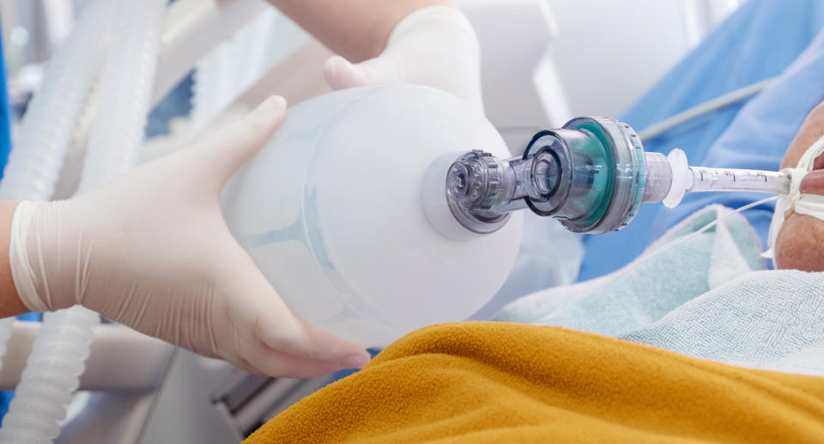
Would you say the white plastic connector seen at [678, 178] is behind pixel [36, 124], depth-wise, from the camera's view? no
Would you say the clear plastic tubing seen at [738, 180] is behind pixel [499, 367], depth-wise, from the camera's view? yes
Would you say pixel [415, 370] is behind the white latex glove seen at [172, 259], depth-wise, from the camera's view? no
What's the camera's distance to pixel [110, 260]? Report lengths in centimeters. I'd say 50.9 cm.
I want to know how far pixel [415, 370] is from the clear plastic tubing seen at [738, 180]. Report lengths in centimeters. They're about 20.9 cm apart.
